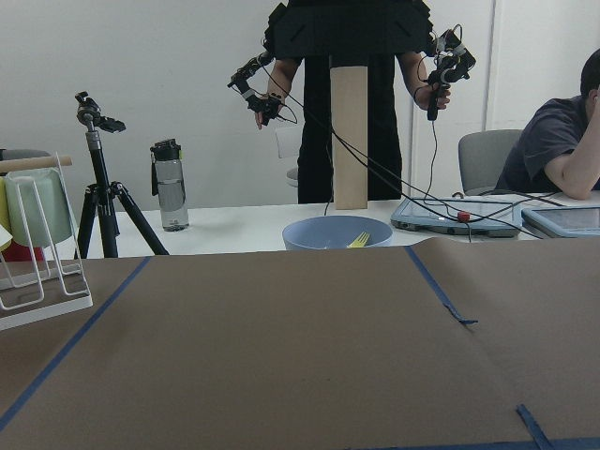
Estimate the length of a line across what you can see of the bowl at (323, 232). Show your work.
Real span ≈ 19.6 cm
Edges: (282, 233), (391, 230)
Apparent span = √((391 − 282)² + (233 − 230)²) = 109 px
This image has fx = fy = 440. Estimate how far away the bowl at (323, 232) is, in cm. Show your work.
Depth = focal length × real span / apparent span = 440 × 19.6 / 109 = 79.1 cm
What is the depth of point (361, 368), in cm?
38.8
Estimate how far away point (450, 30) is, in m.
1.185
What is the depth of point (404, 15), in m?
1.118
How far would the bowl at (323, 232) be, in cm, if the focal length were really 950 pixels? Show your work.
Depth = focal length × real span / apparent span = 950 × 19.6 / 109 = 170.8 cm
